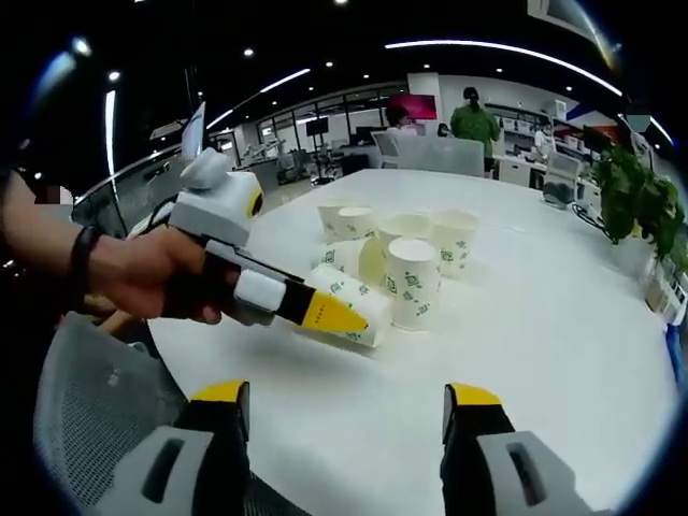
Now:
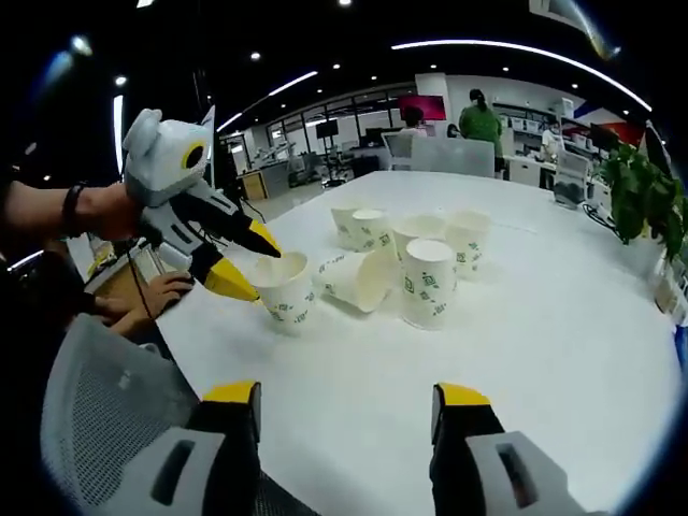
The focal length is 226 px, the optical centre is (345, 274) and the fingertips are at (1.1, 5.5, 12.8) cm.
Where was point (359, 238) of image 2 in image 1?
[345, 235]
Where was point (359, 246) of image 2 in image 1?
[345, 244]
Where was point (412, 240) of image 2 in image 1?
[395, 239]
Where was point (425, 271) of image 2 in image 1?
[408, 271]
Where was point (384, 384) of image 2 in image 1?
[370, 385]
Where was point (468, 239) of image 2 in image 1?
[455, 237]
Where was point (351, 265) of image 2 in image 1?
[336, 263]
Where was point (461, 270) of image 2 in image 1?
[448, 269]
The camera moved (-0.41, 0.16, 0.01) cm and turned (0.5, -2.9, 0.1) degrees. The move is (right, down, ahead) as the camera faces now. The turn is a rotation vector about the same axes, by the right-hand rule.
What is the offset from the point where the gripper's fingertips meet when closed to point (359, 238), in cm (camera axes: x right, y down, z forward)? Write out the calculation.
Same point in image 1: (345, 235)
Lens distortion: small
With the camera's turn undone = (345, 235) rotated by (-0.5, 2.9, -0.1) degrees = (356, 237)
Disparity in x = 356 - 359 = -3 px, too small to triangulate
Estimated depth ≈ 34.4 cm
Right of the camera = (x - centre x) · depth / focal length = (359 - 345) · 34.4 / 226 = 2.1 cm
Down from the camera = (y - centre y) · depth / focal length = (238 - 274) · 34.4 / 226 = -5.5 cm
Offset = (right, down, depth) - fingertips = (2.1, -5.5, 34.4) - (1.1, 5.5, 12.8) = (1.0, -11.0, 21.6) cm
Between the fingers? no
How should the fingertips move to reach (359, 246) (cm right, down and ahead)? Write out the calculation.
Same point in image 1: (345, 244)
Lens distortion: small
With the camera's turn undone = (345, 244) rotated by (-0.5, 2.9, -0.1) degrees = (356, 246)
Disparity in x = 356 - 359 = -3 px, too small to triangulate
Estimated depth ≈ 35.4 cm
Right of the camera = (x - centre x) · depth / focal length = (359 - 345) · 35.4 / 226 = 2.2 cm
Down from the camera = (y - centre y) · depth / focal length = (246 - 274) · 35.4 / 226 = -4.4 cm
Offset = (right, down, depth) - fingertips = (2.2, -4.4, 35.4) - (1.1, 5.5, 12.8) = (1.1, -9.9, 22.6) cm
Between the fingers? no
